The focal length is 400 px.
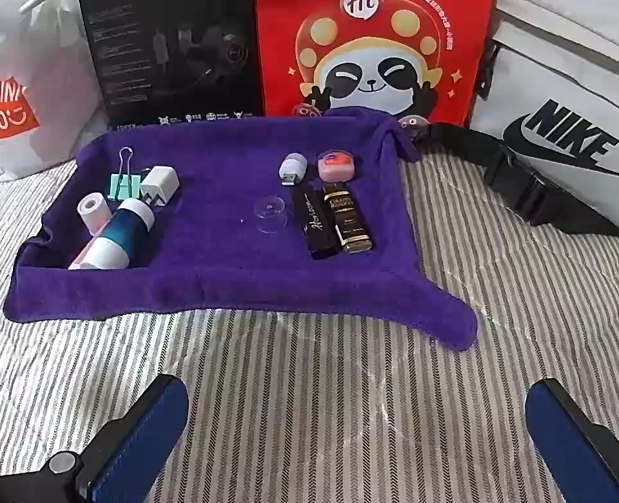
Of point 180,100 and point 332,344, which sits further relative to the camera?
point 180,100

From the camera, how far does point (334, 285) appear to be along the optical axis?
10.16 inches

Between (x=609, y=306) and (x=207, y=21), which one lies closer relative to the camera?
(x=609, y=306)

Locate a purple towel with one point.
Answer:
(234, 278)

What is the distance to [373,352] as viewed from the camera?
0.257 m

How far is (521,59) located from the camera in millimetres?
320

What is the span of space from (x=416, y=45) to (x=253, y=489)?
1.301 ft

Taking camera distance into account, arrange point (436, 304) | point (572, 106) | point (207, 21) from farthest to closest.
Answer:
point (207, 21), point (572, 106), point (436, 304)

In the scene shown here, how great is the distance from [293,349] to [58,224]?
0.841 feet

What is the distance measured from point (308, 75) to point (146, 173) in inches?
7.91

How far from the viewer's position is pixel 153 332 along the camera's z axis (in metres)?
0.279

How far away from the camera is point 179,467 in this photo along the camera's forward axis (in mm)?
211

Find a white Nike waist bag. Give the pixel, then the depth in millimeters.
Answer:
(614, 117), 266 millimeters

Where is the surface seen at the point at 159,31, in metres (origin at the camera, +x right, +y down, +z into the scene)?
(-0.171, -0.239, 0.365)

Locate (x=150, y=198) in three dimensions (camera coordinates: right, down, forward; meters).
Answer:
(-0.156, -0.052, 0.362)

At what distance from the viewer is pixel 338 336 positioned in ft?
0.875

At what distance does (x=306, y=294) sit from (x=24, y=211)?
0.385 metres

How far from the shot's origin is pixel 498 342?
25.4 centimetres

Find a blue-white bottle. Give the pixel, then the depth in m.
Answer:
(118, 235), 0.299 m

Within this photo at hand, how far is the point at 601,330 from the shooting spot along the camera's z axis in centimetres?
25.1
